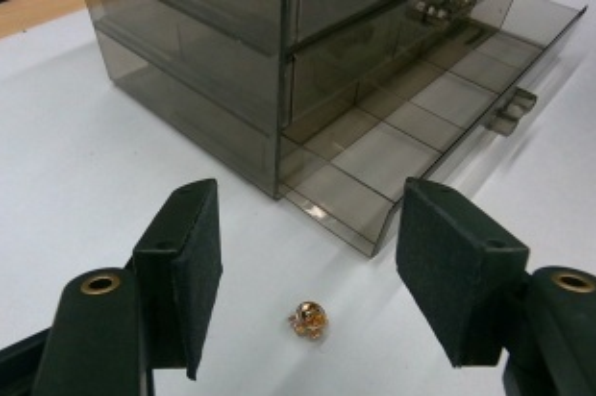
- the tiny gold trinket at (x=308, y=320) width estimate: 1.3 centimetres
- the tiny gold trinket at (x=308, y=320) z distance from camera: 14.7 centimetres
